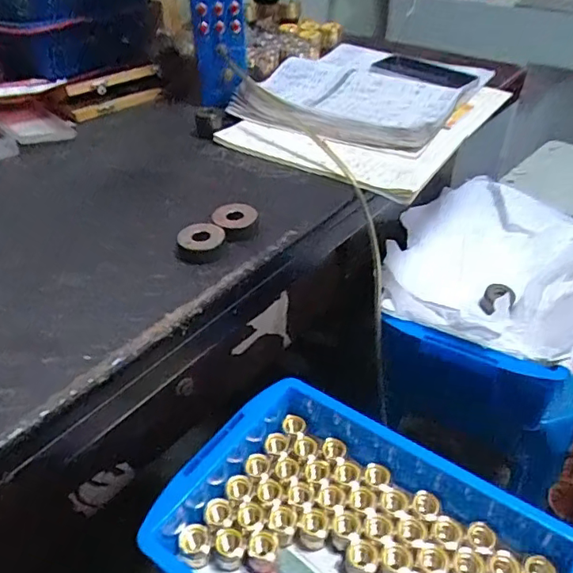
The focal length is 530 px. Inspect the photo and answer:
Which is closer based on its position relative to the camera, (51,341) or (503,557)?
(51,341)

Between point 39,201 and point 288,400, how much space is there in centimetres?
34.3

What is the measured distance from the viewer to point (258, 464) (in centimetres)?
58.2

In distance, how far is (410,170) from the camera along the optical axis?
1.853 feet

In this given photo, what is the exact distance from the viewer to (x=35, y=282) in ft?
1.412

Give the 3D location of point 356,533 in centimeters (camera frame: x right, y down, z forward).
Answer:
(7.0, 24.8, 53.3)

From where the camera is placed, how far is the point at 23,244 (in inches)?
18.46

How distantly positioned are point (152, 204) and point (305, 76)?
0.328m

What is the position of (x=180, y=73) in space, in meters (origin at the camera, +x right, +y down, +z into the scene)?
(-0.168, -0.336, 0.838)

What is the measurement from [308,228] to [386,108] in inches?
9.14

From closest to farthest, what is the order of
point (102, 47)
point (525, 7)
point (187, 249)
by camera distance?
point (187, 249) < point (102, 47) < point (525, 7)

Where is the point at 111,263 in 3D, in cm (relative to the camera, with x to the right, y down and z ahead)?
(-15.0, -1.9, 45.6)

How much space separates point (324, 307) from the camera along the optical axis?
66.8 cm

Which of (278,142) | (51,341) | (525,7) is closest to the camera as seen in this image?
(51,341)

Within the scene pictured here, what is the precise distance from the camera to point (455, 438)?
29.17 inches

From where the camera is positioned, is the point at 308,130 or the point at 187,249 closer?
the point at 187,249

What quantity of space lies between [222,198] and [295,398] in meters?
0.245

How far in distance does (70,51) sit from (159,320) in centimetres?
59.2

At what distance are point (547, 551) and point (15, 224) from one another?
60.0cm

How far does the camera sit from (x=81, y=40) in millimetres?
786

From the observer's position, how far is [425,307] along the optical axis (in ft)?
2.191

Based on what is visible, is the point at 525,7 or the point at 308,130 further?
the point at 525,7

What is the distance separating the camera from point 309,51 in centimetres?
82.0
